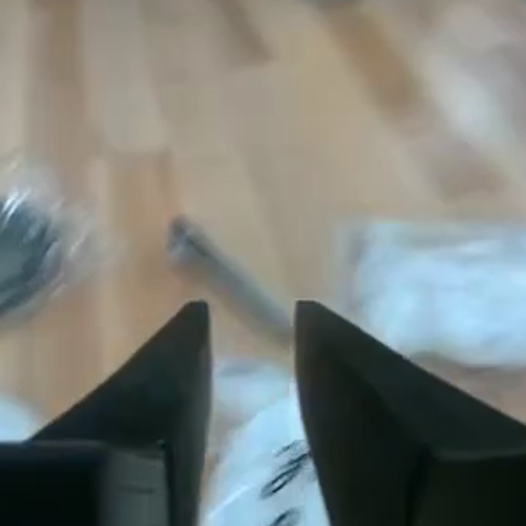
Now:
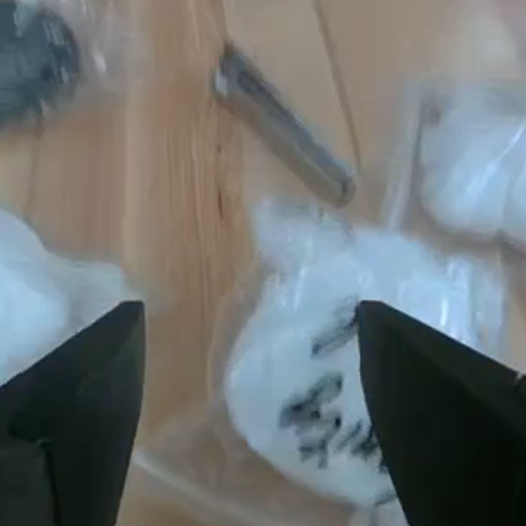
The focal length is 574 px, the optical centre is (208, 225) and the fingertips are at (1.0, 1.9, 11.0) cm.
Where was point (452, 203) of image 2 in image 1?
[386, 329]
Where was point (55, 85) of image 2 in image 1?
[37, 276]
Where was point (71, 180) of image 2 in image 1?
[58, 360]
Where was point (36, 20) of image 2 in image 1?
[15, 219]
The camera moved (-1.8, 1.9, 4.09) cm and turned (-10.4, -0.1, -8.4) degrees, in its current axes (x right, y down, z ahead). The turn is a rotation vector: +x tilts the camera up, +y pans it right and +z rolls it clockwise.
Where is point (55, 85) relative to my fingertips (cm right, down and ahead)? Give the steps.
Same point in image 1: (37, 276)
Lens distortion: small
With the camera's turn undone = (37, 276) rotated by (10.4, 0.1, 8.4) degrees = (39, 146)
Disparity in y = 146 - 85 = 61 px
Pixels from centre = 146 - 225 = -79 px
Depth = (focal length * move down - pixels from centre * move ahead) / disparity = (574 * 1.9 - (-79) * 4.09) / 61 = (1090.6 - (-323.11)) / 61 = 1413.71 / 61 = 23.2 cm
Right of the camera = (x - centre x) * depth / focal length = (55 - 208) * 23.2 / 574 = -6.2 cm
Down from the camera = (y - centre y) * depth / focal length = (85 - 225) * 23.2 / 574 = -5.7 cm
From the fingertips = (right, down, depth) - fingertips = (-6.2, -5.7, 23.2) - (1.0, 1.9, 11.0) = (-7.2, -7.6, 12.2) cm
Between the fingers? no
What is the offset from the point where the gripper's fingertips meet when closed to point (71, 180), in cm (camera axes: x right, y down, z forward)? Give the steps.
Same point in image 1: (58, 360)
Lens distortion: small
With the camera's turn undone = (58, 360) rotated by (10.4, 0.1, 8.4) degrees = (52, 231)
Disparity in y = 231 - 180 = 51 px
Pixels from centre = 231 - 225 = 6 px
Depth = (focal length * move down - pixels from centre * move ahead) / disparity = (574 * 1.9 - 6 * 4.09) / 51 = (1090.6 - 24.54) / 51 = 1066.06 / 51 = 20.9 cm
Right of the camera = (x - centre x) * depth / focal length = (71 - 208) * 20.9 / 574 = -5.0 cm
Down from the camera = (y - centre y) * depth / focal length = (180 - 225) * 20.9 / 574 = -1.6 cm
From the fingertips = (right, down, depth) - fingertips = (-5.0, -1.6, 20.9) - (1.0, 1.9, 11.0) = (-6.0, -3.5, 9.9) cm
Between the fingers? no
